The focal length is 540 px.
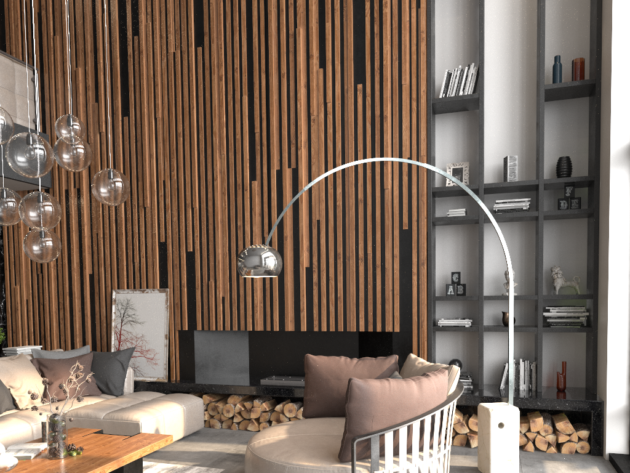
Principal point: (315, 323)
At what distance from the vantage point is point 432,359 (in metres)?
5.20

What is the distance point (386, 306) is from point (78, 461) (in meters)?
2.95

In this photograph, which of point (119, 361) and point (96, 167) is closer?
point (119, 361)

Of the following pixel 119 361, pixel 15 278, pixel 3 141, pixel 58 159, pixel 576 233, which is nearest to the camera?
pixel 3 141

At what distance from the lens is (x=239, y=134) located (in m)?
5.47

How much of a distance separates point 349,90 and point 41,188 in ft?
12.3

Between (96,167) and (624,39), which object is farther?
(96,167)

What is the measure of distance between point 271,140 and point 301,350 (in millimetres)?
2203

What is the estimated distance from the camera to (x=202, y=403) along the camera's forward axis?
5.38 meters

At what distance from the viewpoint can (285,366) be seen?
5.95 meters

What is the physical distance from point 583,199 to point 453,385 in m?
2.68

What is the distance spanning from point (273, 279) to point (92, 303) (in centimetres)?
227

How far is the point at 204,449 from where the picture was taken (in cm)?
479

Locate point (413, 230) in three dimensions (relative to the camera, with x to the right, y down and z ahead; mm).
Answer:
(913, -864, 4977)

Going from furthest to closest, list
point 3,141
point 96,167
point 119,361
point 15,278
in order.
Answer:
point 15,278 > point 96,167 > point 119,361 > point 3,141

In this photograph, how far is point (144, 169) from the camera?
19.1 ft

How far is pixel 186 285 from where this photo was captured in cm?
578

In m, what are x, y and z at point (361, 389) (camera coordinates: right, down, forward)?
(0.26, 0.36, 3.01)

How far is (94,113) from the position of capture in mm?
5990

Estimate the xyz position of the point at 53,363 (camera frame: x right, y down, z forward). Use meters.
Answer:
(-2.57, 0.38, 5.30)

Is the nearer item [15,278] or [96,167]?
[96,167]

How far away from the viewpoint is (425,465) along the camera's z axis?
10.5ft

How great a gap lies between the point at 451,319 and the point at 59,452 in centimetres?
350
